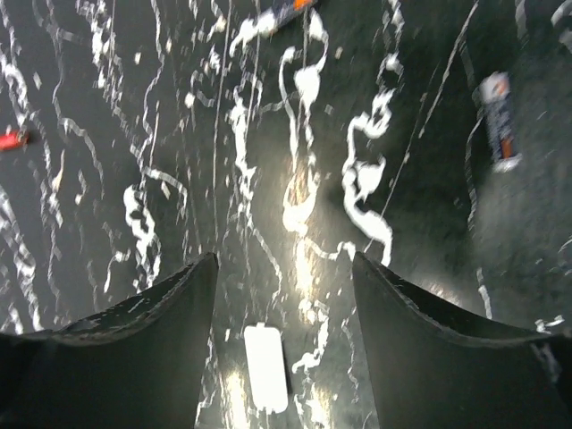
Question: Camera-to-small dark cylinder located at (496, 121) range?
A) 16.3 cm
B) 25.1 cm
C) 6.9 cm
D) 10.6 cm
Answer: A) 16.3 cm

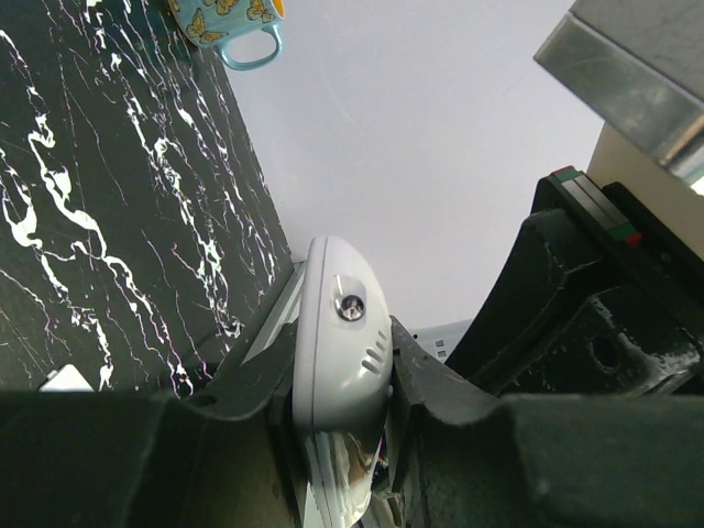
Question: Camera-to-surface at (135, 191) range?
A) 66.8 cm
B) 35.4 cm
Answer: B) 35.4 cm

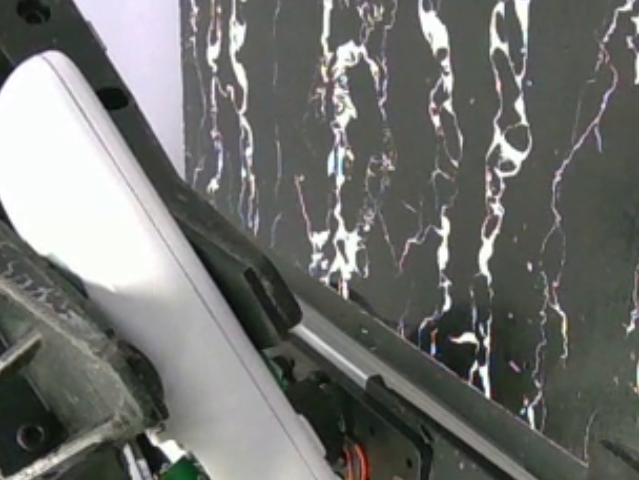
Question: Camera-to-surface at (431, 318) range?
A) 22.9 cm
B) 46.2 cm
Answer: B) 46.2 cm

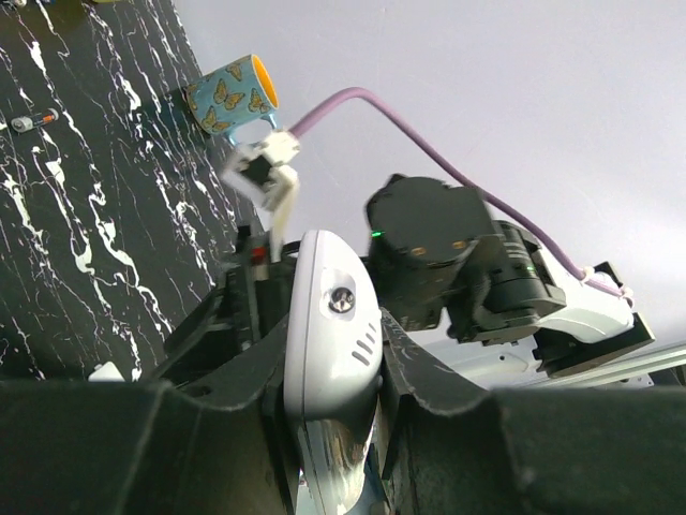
Question: Camera-to-remote control located at (327, 355) range?
A) 3.0 cm
B) 7.8 cm
C) 1.8 cm
D) 4.8 cm
Answer: B) 7.8 cm

